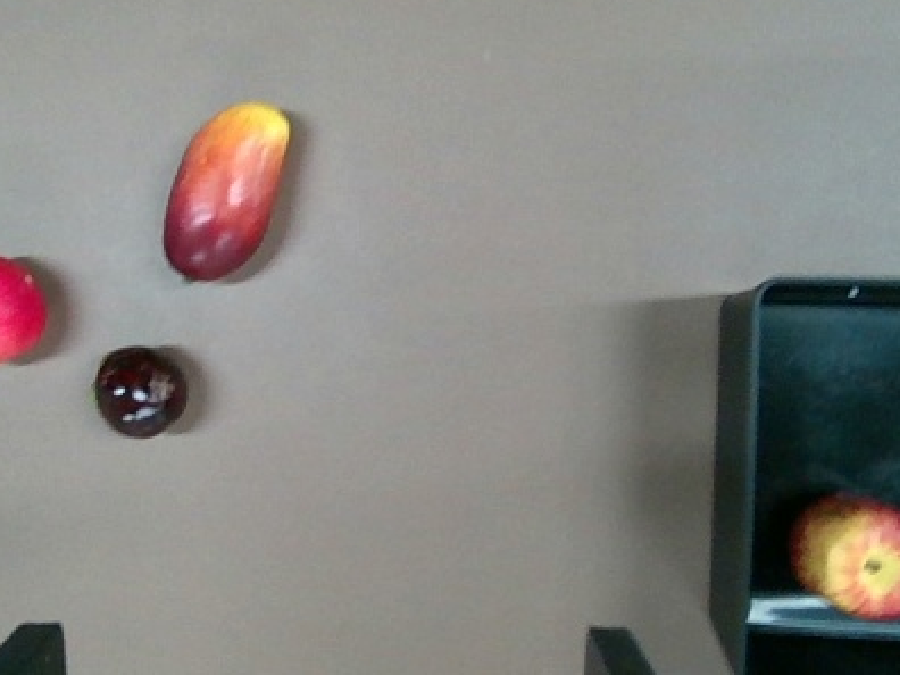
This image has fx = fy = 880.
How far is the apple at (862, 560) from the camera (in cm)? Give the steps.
True size: about 6.5 cm
Endpoints: (843, 609), (884, 506)
Size in the image = sqrt((884 - 843)^2 + (609 - 506)^2) = 111 px
Depth = focal length * true size / size in the image = 880 * 6.5 / 111 = 51.5 cm
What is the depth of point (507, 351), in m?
0.585
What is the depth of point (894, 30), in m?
0.544
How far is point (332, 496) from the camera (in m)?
0.605
